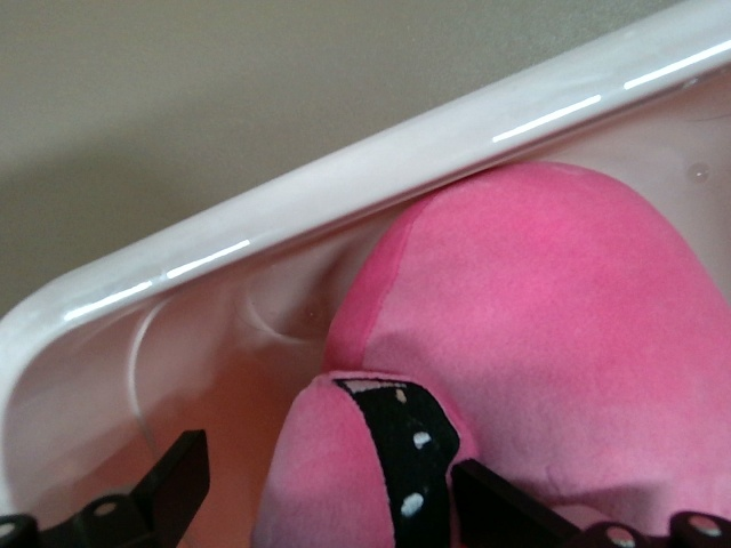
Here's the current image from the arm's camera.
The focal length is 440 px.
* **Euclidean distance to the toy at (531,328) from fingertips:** 8.1 cm.
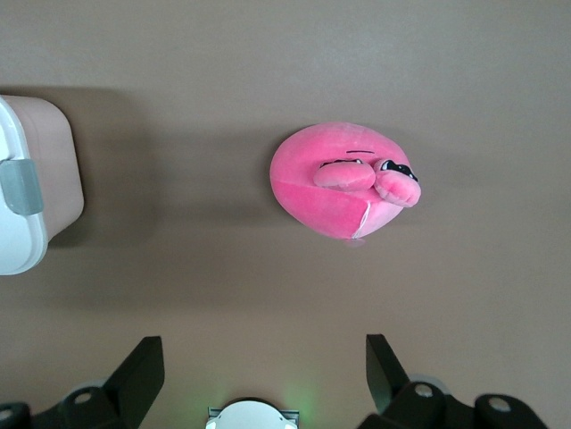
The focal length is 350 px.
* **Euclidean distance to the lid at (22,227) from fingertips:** 39.6 cm.
